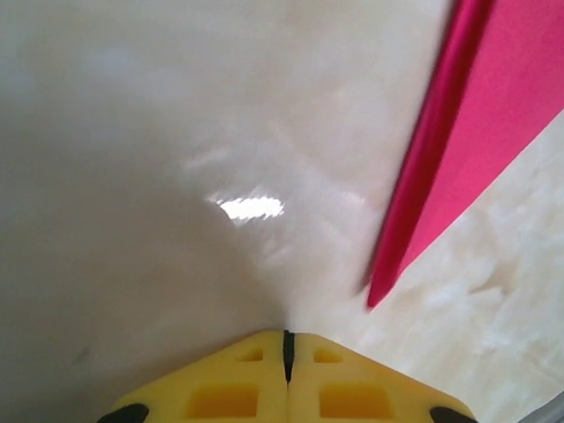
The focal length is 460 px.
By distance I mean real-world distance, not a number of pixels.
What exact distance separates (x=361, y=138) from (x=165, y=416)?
5.8cm

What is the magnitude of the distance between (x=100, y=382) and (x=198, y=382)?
1.7 cm

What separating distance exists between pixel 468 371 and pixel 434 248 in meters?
0.07

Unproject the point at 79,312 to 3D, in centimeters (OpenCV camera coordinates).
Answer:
(-3.0, 1.5, 6.9)

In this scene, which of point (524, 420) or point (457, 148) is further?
point (524, 420)

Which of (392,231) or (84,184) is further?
(392,231)

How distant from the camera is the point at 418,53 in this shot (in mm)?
87

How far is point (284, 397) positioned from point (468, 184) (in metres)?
0.07

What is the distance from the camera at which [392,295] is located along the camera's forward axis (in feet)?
0.37

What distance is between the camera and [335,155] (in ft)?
0.28

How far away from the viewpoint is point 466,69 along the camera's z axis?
0.10 meters

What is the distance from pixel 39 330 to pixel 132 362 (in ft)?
0.06

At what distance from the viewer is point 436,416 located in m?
0.06

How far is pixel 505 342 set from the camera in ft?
0.54

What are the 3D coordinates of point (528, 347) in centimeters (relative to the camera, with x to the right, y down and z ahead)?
(9.7, 5.4, 17.9)

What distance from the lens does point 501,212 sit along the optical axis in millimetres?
128

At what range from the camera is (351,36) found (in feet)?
0.25

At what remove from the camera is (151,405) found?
0.216 feet

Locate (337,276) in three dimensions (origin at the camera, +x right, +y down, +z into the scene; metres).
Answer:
(0.012, 0.014, 0.099)

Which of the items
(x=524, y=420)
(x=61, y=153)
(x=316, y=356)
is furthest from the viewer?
(x=524, y=420)

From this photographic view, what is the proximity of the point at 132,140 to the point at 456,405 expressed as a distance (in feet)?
0.20

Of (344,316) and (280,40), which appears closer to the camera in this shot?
(280,40)

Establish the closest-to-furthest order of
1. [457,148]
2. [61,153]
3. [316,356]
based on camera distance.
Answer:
[61,153]
[316,356]
[457,148]
